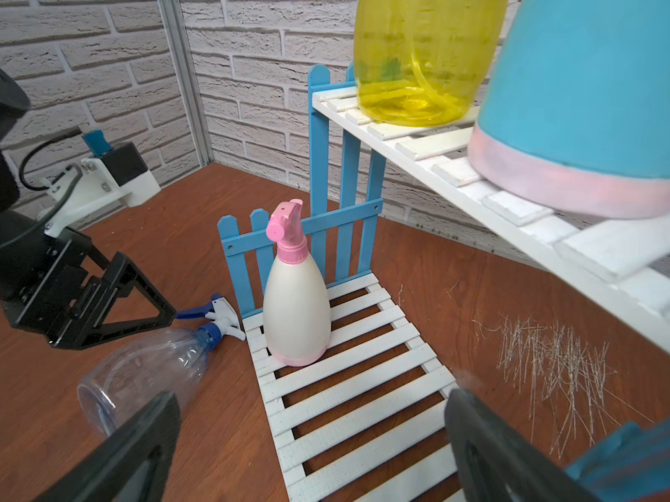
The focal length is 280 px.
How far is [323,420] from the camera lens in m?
0.320

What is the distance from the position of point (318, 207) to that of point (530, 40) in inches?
10.09

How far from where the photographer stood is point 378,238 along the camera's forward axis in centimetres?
57.1

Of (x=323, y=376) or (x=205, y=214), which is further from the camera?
(x=205, y=214)

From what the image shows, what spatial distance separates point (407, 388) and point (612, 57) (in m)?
0.327

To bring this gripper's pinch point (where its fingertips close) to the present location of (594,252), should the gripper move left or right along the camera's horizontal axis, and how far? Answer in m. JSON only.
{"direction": "right", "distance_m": 0.093}

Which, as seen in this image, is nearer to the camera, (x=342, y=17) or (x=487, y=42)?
(x=487, y=42)

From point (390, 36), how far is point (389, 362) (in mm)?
322

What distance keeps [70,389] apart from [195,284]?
0.195 metres

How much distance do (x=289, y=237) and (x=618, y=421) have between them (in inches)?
16.17

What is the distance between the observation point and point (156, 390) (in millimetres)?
276

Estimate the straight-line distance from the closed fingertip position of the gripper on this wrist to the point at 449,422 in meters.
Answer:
0.045

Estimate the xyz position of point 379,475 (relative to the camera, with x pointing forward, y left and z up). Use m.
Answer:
(0.284, -0.042, -0.206)

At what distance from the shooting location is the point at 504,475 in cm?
7.3

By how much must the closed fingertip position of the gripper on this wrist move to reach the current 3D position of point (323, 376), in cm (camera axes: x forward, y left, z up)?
(25.4, 1.0, -9.5)

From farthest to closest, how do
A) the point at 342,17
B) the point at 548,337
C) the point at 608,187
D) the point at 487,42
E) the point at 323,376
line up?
the point at 342,17 → the point at 548,337 → the point at 323,376 → the point at 487,42 → the point at 608,187

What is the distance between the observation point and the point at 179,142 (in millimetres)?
758

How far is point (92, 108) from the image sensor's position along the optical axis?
1.825ft

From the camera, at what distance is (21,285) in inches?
7.15

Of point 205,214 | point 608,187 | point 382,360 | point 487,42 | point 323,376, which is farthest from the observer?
point 205,214

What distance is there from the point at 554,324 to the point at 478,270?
124 millimetres

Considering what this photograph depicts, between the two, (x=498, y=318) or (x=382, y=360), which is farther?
(x=498, y=318)

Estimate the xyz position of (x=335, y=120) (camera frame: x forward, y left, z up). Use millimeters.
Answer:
(232, 1, 101)

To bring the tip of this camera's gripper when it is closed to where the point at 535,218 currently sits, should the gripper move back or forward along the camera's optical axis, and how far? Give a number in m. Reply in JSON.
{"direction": "forward", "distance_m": 0.023}

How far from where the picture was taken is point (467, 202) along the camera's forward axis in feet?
0.442

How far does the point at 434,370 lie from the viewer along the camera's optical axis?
1.182ft

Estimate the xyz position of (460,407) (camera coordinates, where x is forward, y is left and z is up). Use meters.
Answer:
(0.091, -0.038, -0.045)
